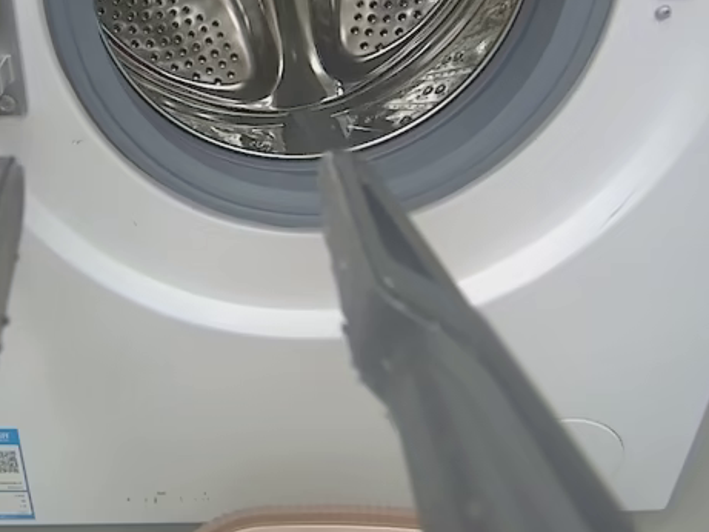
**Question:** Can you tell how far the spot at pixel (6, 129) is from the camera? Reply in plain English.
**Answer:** The camera is 450 mm from the spot at pixel (6, 129).

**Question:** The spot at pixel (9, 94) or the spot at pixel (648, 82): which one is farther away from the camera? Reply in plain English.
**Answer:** The spot at pixel (648, 82) sits farther back.

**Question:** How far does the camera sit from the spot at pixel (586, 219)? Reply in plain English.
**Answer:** Estimated at 556 mm.

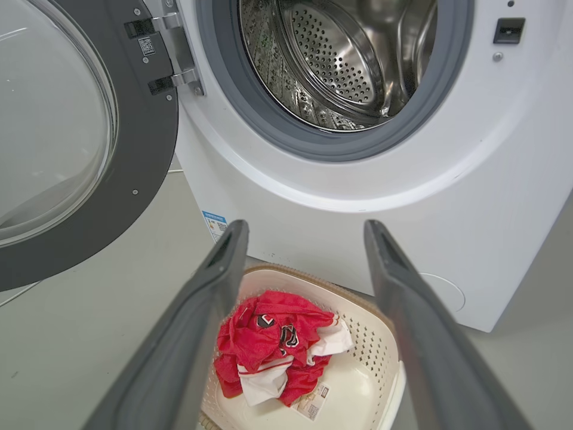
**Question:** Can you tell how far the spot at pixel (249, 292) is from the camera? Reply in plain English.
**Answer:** The camera is 532 mm from the spot at pixel (249, 292).

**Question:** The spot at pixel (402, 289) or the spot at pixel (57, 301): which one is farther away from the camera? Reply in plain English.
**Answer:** The spot at pixel (57, 301) sits farther back.

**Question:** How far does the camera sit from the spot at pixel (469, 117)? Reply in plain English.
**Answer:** Estimated at 316 mm.

